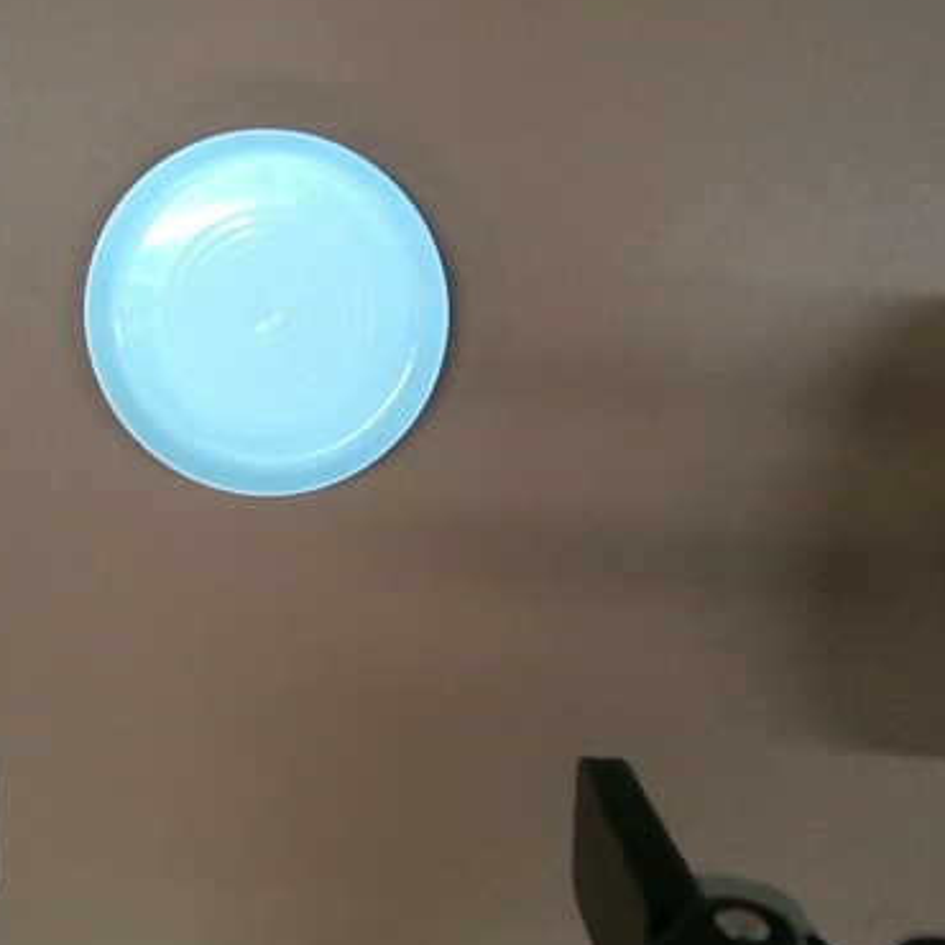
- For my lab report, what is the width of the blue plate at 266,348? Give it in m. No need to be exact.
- 0.19 m
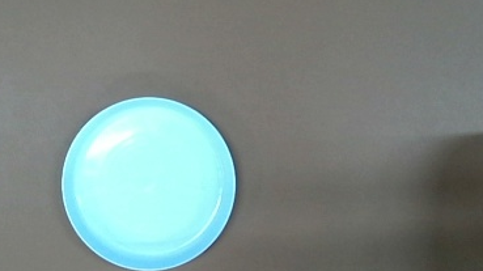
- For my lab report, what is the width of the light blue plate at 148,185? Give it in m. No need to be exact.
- 0.19 m
